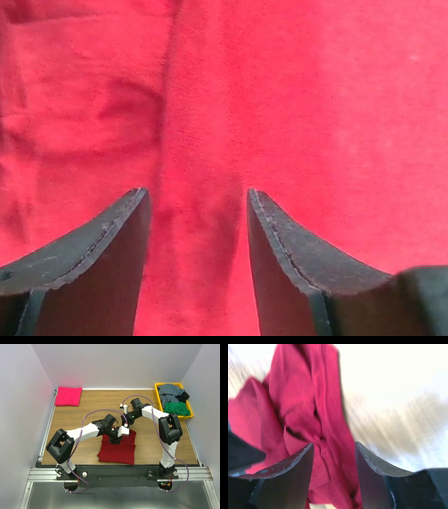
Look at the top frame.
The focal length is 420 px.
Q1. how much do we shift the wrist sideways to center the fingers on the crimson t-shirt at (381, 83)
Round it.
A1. 9 cm right

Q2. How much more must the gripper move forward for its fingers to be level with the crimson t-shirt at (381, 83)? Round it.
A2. 7 cm

